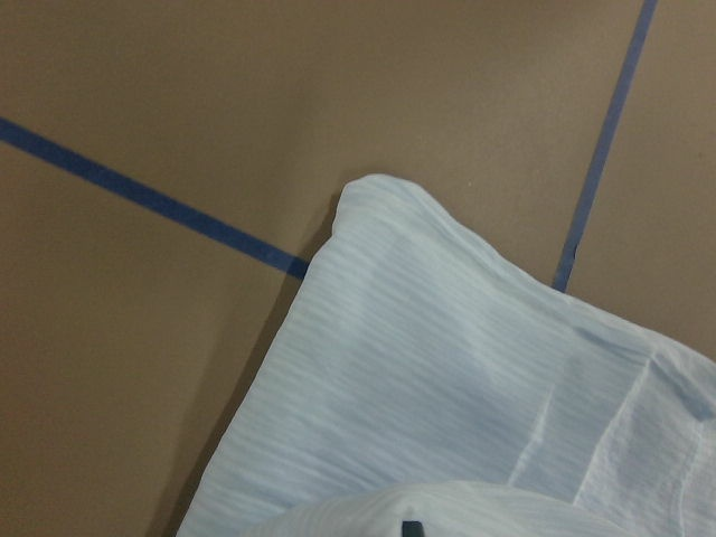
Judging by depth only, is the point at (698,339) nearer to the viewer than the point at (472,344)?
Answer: no
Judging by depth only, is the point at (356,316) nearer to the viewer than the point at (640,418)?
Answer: yes
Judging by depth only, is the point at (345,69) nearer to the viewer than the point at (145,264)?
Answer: no
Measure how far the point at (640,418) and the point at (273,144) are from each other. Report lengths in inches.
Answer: about 10.7 inches
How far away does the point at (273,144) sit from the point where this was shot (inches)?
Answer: about 10.9 inches
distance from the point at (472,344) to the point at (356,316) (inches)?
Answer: about 2.7 inches
